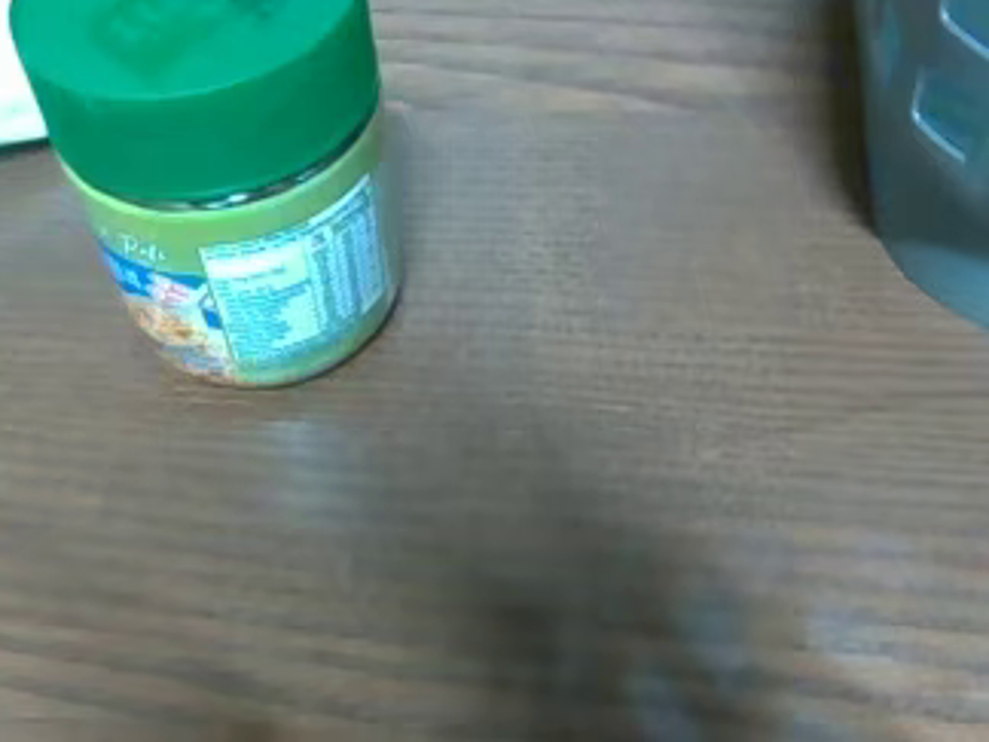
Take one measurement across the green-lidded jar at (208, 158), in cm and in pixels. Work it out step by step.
True size: about 6.1 cm
Edges: (70, 174), (379, 140)
Size in pixels = sqrt((379 - 70)^2 + (174 - 140)^2) = 311 px
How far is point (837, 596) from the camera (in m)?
0.199
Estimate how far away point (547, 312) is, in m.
0.243
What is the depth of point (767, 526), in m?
0.209
